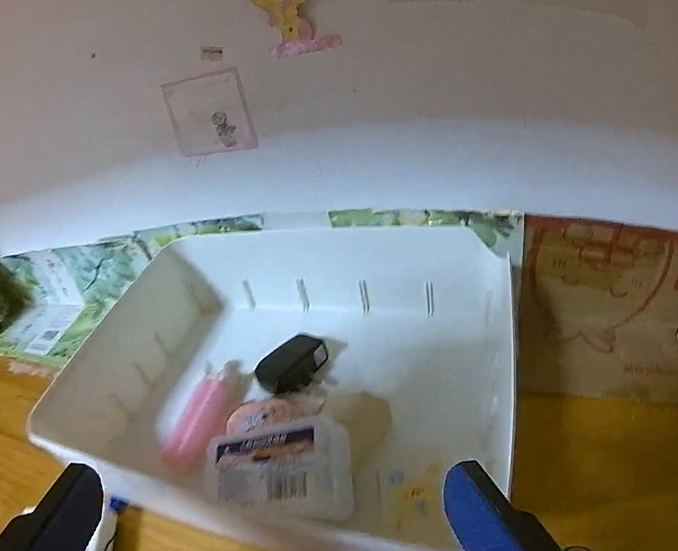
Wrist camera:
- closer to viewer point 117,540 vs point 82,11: Point 117,540.
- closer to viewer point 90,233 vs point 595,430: Point 595,430.
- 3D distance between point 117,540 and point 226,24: 15.0 inches.
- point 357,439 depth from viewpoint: 11.3 inches.
